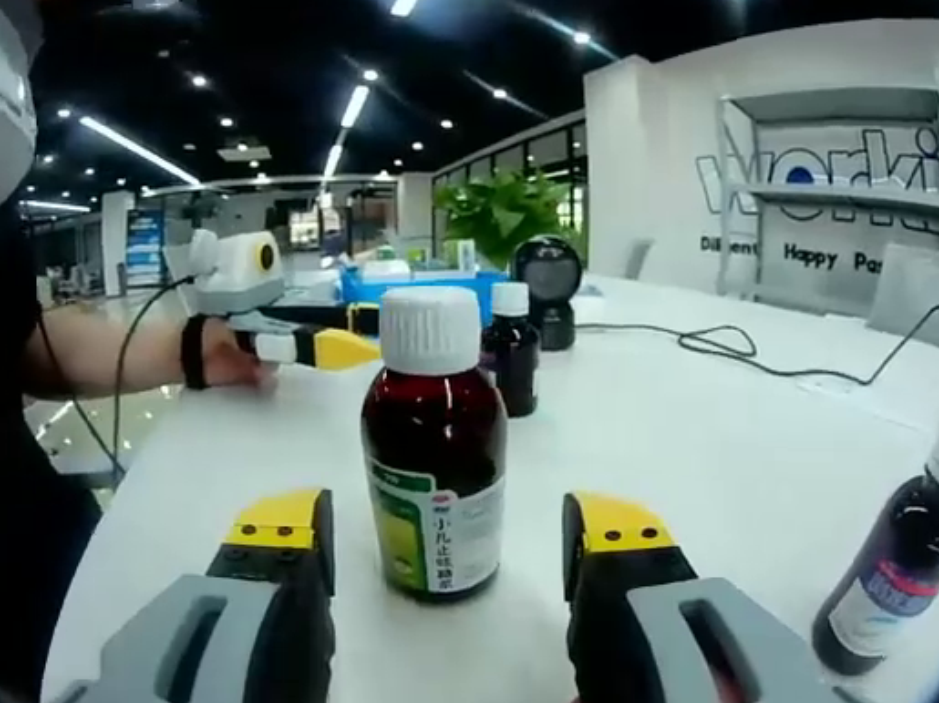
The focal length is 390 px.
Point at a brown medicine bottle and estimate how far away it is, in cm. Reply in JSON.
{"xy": [434, 414], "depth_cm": 10.3}
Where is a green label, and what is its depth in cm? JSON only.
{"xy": [438, 536], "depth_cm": 10.8}
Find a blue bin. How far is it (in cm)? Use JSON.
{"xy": [354, 290], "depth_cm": 54.4}
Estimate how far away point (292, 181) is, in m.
5.654
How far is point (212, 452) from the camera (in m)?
0.211
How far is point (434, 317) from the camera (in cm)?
10.3
